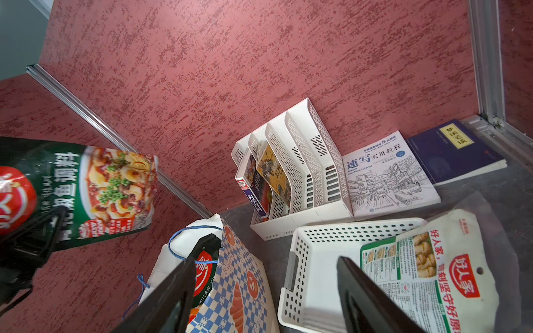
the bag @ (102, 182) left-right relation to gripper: left
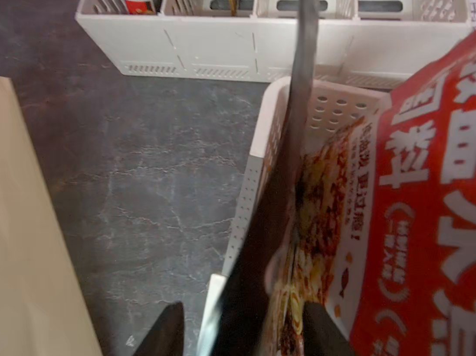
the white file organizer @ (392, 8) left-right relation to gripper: right
